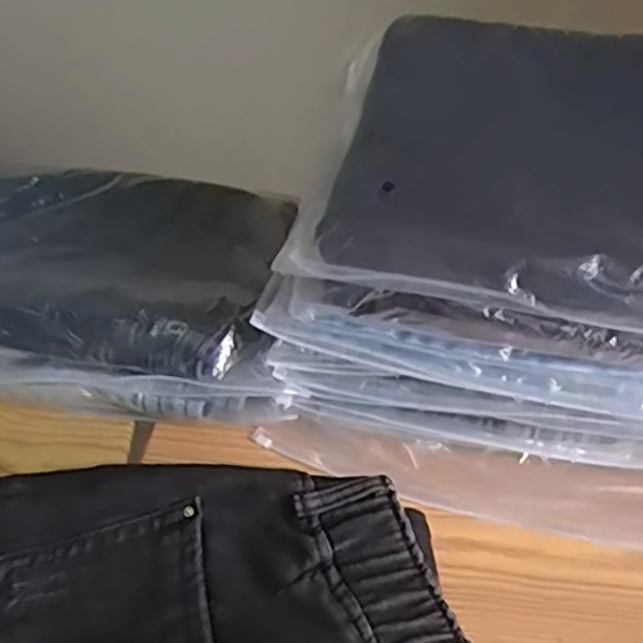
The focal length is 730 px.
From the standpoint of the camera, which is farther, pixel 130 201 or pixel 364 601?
pixel 130 201

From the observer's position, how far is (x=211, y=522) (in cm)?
44.1

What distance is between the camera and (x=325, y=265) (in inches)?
17.62

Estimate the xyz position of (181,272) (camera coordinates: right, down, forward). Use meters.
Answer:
(-0.116, -0.038, 0.620)

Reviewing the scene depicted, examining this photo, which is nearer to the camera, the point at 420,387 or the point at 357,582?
the point at 357,582

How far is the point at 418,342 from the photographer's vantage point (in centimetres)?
49.3

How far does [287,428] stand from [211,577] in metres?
0.179

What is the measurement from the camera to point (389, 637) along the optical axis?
1.205ft

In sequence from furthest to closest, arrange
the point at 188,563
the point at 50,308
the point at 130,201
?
the point at 130,201 > the point at 50,308 > the point at 188,563

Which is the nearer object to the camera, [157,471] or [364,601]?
[364,601]

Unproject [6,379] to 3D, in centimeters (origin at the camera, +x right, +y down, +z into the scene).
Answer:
(-24.3, 4.7, 56.9)

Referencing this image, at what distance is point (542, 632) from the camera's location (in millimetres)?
455

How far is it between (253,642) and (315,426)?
0.221m

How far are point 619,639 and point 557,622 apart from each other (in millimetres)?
41

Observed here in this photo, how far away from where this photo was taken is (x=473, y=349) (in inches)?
19.07

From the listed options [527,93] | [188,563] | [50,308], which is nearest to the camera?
[188,563]

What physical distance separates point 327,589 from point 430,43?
1.152 ft

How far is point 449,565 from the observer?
0.486 m

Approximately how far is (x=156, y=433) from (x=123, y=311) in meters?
0.097

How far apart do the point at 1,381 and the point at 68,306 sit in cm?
8.0

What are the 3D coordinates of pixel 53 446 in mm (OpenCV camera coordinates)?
(-208, 99, 563)

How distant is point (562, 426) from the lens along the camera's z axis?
522 mm

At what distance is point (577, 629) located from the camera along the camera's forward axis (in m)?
0.459
